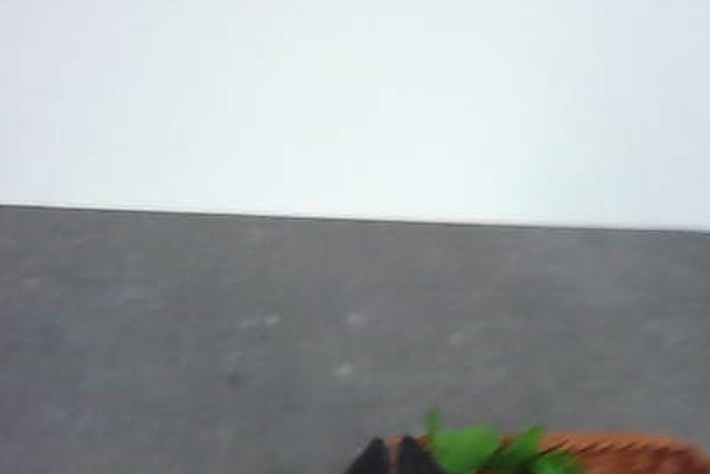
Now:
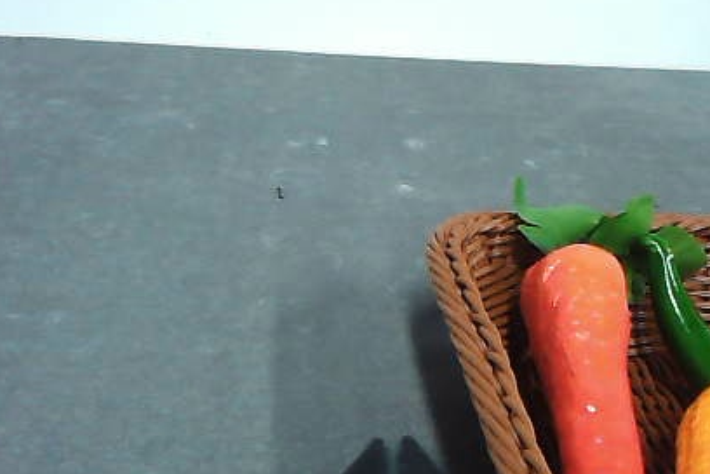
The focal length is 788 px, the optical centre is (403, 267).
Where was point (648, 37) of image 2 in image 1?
[565, 200]
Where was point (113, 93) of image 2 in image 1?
[85, 269]
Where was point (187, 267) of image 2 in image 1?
[152, 468]
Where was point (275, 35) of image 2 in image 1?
[233, 200]
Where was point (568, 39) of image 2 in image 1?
[495, 202]
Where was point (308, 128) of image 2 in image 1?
[261, 304]
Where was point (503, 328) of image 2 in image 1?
out of view
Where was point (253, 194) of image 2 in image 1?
[211, 383]
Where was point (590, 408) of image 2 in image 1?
out of view
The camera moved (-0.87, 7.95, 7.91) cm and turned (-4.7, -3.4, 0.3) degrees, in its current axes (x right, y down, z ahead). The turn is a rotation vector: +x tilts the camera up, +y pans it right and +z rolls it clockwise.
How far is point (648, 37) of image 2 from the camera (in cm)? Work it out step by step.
Match in image 1: (565, 200)
Lens distortion: small
Corrected for the turn = (565, 200) rotated by (4.7, 3.4, -0.3) degrees = (616, 132)
Shift in y = 132 - 37 = 95 px
Pixels from centre = 132 - 267 = -135 px
Depth = (focal length * move down - pixels from centre * move ahead) / shift = (788 * 7.95 - (-135) * 7.91) / 95 = (6264.6 - (-1067.85)) / 95 = 7332.45 / 95 = 77.2 cm
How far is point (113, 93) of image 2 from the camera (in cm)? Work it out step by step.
Match in image 1: (85, 269)
Lens distortion: small
Corrected for the turn = (85, 269) rotated by (4.7, 3.4, -0.3) degrees = (137, 206)
Shift in y = 206 - 93 = 113 px
Pixels from centre = 206 - 267 = -61 px
Depth = (focal length * move down - pixels from centre * move ahead) / shift = (788 * 7.95 - (-61) * 7.91) / 113 = (6264.6 - (-482.51)) / 113 = 6747.11 / 113 = 59.7 cm
